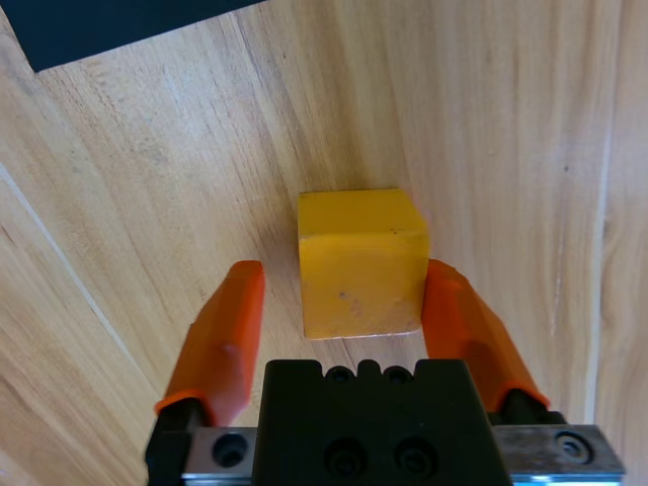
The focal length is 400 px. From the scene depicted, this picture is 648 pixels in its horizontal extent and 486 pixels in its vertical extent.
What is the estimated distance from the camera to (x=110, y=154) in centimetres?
14.0

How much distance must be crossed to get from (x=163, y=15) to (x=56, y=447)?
0.216 metres

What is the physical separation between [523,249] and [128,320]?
175mm

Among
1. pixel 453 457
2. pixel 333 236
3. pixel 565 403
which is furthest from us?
pixel 565 403

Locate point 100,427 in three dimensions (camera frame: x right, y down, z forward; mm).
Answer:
(-115, 91, 202)

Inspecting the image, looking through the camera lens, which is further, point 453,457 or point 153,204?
point 153,204

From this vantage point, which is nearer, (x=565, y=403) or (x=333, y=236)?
(x=333, y=236)

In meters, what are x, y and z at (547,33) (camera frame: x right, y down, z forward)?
(0.075, -0.073, 0.132)

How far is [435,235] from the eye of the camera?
6.45 inches

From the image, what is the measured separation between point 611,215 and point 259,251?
0.484ft

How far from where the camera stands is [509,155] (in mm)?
150

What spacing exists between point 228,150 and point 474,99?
8.9cm

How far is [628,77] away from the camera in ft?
0.459

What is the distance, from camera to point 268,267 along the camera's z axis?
6.52 inches

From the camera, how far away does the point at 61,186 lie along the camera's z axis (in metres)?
0.144

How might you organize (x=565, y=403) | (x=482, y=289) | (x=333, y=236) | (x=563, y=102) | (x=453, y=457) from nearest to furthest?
(x=453, y=457) < (x=333, y=236) < (x=563, y=102) < (x=482, y=289) < (x=565, y=403)

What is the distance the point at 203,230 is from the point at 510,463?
126 mm

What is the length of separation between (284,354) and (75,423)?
0.115 meters

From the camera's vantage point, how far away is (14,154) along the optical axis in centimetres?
13.8

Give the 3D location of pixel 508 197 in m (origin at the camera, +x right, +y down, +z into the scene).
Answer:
(0.074, -0.021, 0.158)

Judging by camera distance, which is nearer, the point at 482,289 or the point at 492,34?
the point at 492,34

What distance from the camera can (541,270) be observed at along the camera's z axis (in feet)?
0.576

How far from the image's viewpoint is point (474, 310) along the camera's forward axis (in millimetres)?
111
